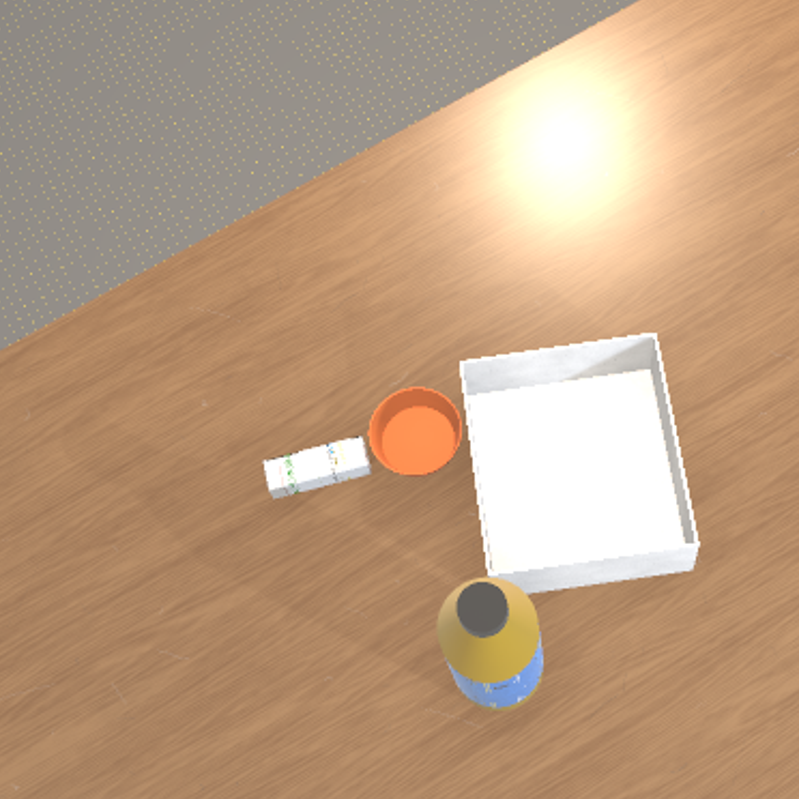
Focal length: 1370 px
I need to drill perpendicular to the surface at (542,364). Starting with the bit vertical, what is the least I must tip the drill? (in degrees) 90
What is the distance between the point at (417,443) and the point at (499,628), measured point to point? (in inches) 9.6
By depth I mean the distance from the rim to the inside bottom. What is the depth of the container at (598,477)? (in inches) 2.3
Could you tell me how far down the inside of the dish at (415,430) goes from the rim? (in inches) 0.8
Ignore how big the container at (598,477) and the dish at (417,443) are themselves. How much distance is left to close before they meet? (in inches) 0.2
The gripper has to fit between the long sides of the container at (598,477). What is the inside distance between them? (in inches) 5.4
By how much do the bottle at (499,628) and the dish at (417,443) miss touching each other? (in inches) 4.3
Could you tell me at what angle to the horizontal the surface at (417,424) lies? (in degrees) 0
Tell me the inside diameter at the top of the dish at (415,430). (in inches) 2.6
